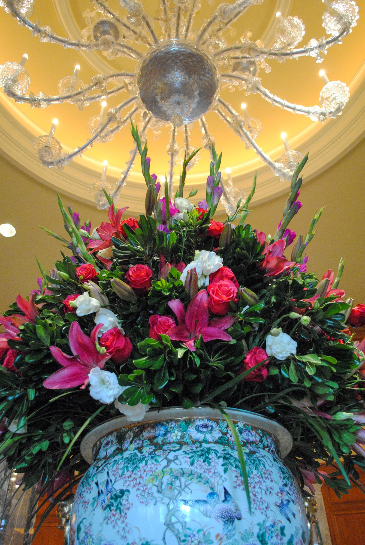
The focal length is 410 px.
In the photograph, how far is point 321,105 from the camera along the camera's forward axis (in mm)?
2086

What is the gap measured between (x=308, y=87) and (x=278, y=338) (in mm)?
3679

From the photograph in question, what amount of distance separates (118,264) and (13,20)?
132 inches

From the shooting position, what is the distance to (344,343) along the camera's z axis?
2.07 ft

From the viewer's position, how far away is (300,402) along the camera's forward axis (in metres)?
0.56

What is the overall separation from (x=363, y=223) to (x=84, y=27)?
3.07m

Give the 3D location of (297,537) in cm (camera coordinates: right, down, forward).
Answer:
(12, 29, 45)

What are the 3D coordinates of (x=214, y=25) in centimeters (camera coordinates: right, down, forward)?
(16, -124, 209)

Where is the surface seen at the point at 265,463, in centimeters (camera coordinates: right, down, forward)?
(10, 22, 48)

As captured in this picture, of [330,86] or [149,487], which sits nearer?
[149,487]

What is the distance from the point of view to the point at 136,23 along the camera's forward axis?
74.1 inches

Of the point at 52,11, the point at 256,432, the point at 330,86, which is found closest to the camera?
the point at 256,432

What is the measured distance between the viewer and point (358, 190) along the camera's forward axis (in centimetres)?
398

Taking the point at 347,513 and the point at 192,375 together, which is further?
the point at 347,513

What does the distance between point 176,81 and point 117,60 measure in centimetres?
217

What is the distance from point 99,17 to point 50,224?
8.24ft

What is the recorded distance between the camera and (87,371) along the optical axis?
1.70 ft

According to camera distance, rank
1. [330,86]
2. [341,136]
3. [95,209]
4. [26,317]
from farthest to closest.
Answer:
[95,209], [341,136], [330,86], [26,317]

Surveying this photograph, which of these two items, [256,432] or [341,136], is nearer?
[256,432]

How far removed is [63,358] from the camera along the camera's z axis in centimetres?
52

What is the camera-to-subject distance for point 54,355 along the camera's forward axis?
1.68 ft

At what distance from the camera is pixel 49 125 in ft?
12.9

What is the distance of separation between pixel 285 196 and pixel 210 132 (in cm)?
99
